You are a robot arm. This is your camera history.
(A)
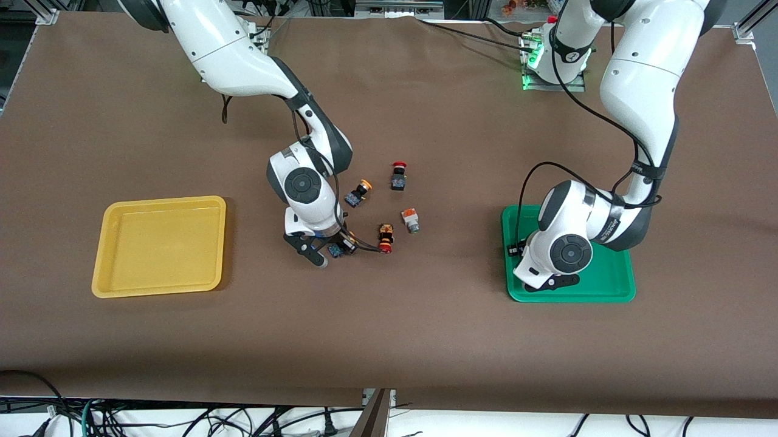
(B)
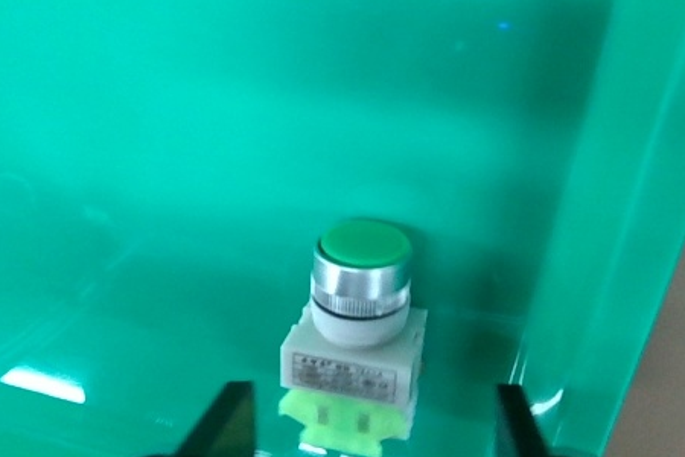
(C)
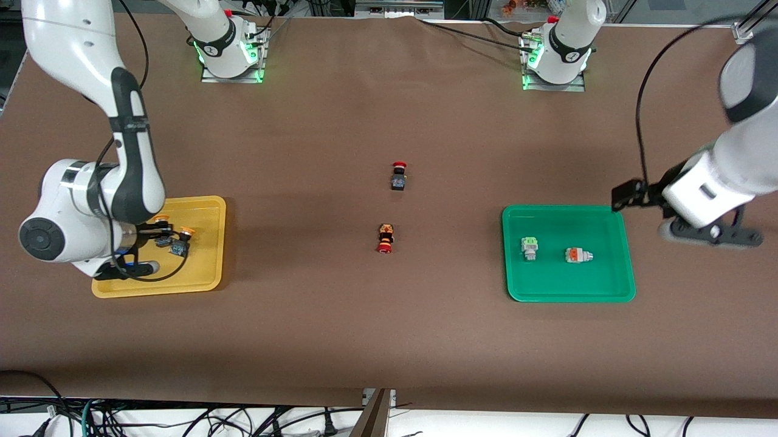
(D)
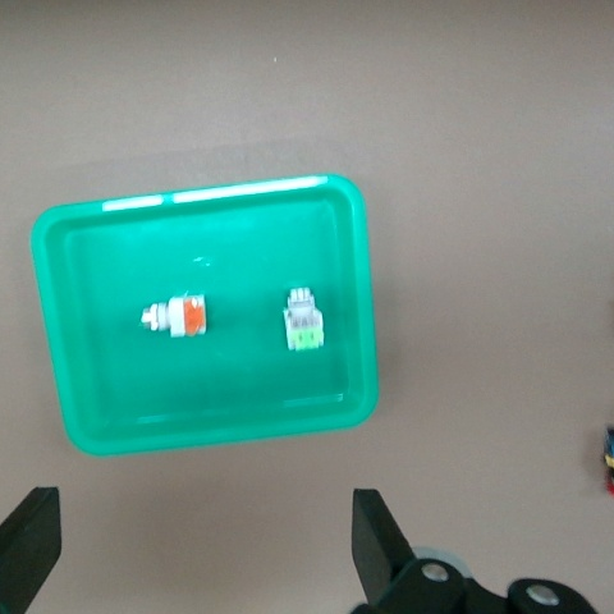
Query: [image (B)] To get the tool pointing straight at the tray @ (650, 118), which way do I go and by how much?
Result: right: 2.5 inches / up: 3.2 inches
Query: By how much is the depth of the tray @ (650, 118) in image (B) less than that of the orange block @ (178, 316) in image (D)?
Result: 14.9 inches
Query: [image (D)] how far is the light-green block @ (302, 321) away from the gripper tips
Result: 13.9 inches
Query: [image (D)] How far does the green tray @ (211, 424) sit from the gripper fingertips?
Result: 14.9 inches
